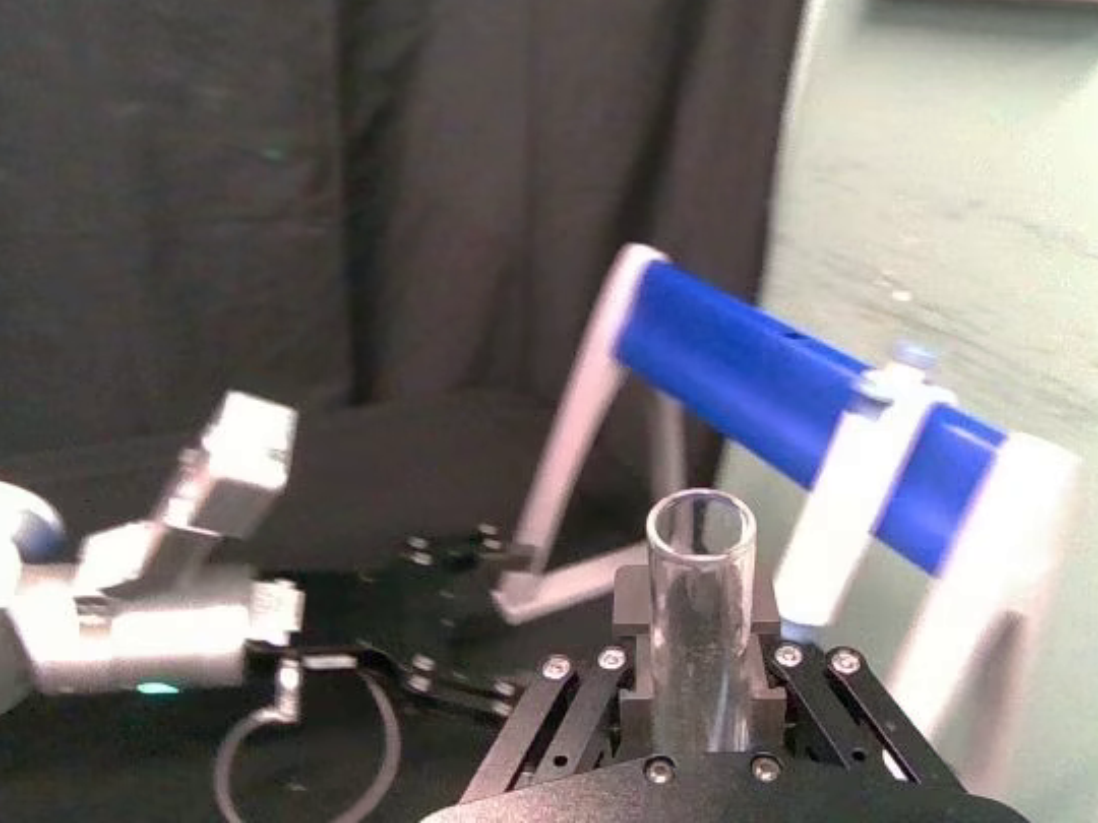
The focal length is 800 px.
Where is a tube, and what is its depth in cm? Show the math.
Position in the image: (698, 529)
Edge pixels: (651, 621), (749, 621)
Apparent size = 749 − 651 = 98 px
Real size ≈ 1.6 cm
Depth = focal length × real size ÷ apparent size = 800 × 1.6 ÷ 98 = 13.1 cm
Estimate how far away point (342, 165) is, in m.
0.751
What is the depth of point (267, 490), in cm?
29.6
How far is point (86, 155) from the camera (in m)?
0.631
